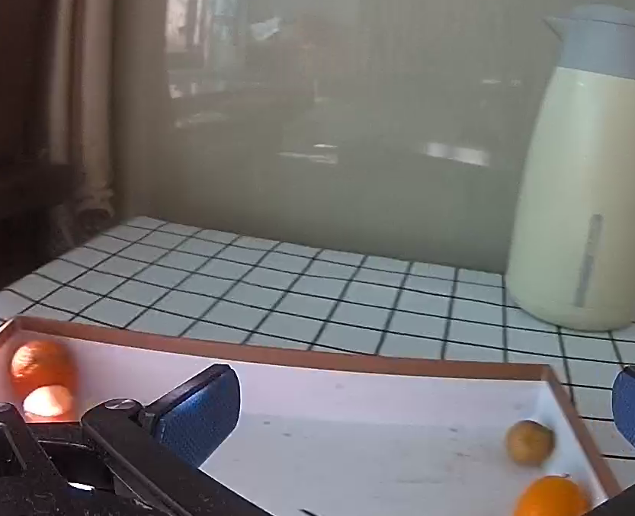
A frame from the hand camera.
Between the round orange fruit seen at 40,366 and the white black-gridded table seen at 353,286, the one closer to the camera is the round orange fruit.
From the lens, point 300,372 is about 32.1 centimetres away.
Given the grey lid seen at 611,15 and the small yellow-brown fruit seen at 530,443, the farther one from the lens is the grey lid.
